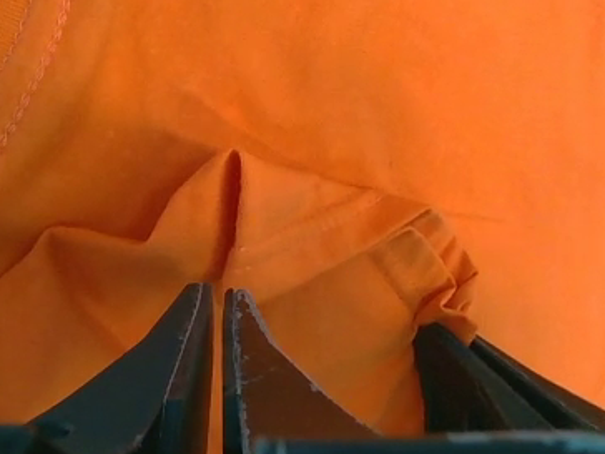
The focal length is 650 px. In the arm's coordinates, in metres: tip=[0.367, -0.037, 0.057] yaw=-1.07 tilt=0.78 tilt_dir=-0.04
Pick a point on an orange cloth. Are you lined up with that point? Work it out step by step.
Orange cloth: at (300, 45)
Going straight down, the gripper lands at: (162, 257)
Gap right in the image ≈ 0.048 m
Gap up in the image ≈ 0.058 m
Image right, in the arm's axes = (cos(yaw), sin(yaw)) = (cos(-1.07), sin(-1.07)) = (0.480, -0.877)
Image up, in the arm's axes = (-sin(yaw), cos(yaw)) = (0.877, 0.480)
Move = gap right × image right + gap up × image up = 0.048 × (0.480, -0.877) + 0.058 × (0.877, 0.480) = (0.074, -0.014) m
Target = tip + move = (0.367, -0.037) + (0.074, -0.014) = (0.441, -0.051) m
Length of the move = √(0.074² + (-0.014)²) = 0.075 m
Lined up (within 0.02 m)? 0.075 ≥ 0.02, so no
